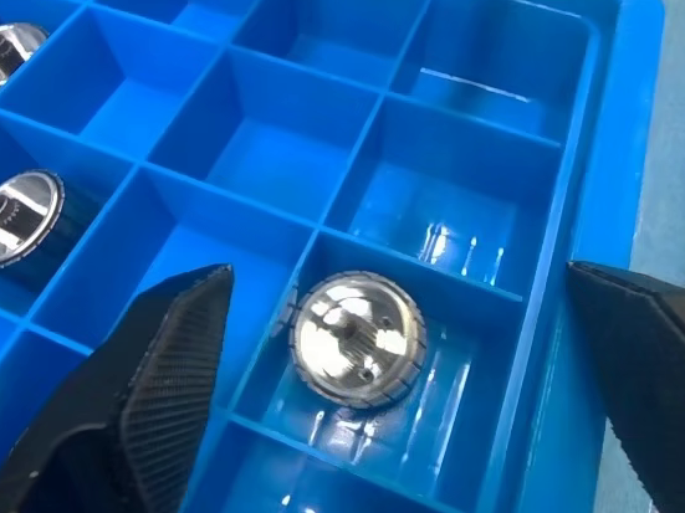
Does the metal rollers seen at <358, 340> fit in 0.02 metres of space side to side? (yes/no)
no
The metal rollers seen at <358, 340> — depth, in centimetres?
Roughly 12.5 centimetres.
